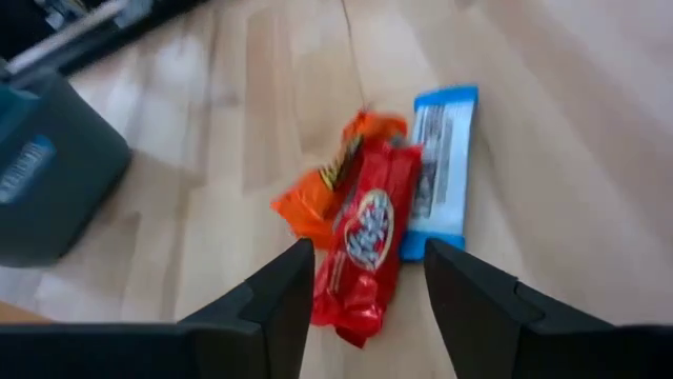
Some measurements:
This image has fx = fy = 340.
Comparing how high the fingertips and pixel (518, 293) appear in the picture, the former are higher.
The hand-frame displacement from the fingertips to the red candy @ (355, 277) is 0.1 inches to the left, 1.0 inches down and 1.0 inches forward.
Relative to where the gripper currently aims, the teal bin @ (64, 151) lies 7.9 inches to the left and 0.1 inches up.
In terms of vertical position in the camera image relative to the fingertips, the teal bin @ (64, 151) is further up.
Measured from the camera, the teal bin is 9.2 inches away.
